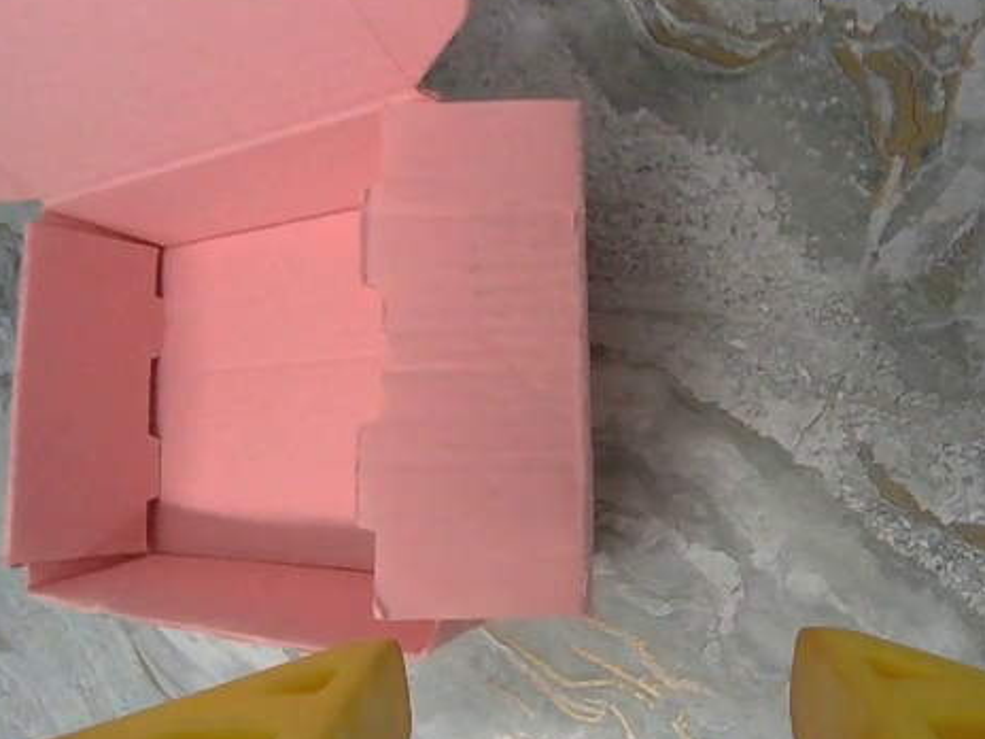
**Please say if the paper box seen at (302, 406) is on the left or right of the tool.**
Left

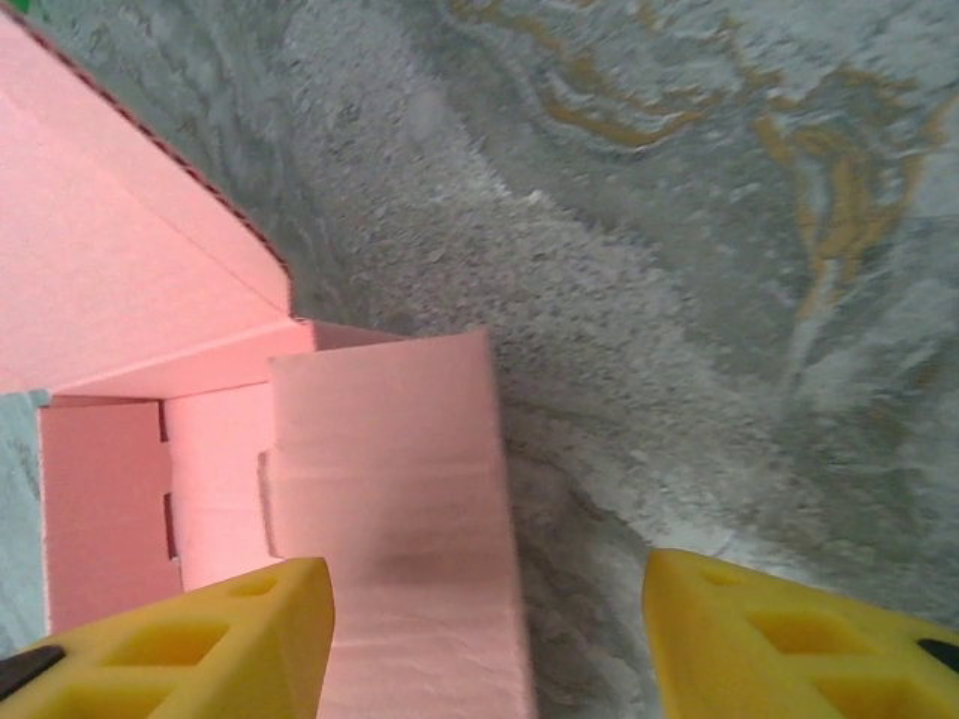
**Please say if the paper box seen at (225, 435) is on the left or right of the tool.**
Left

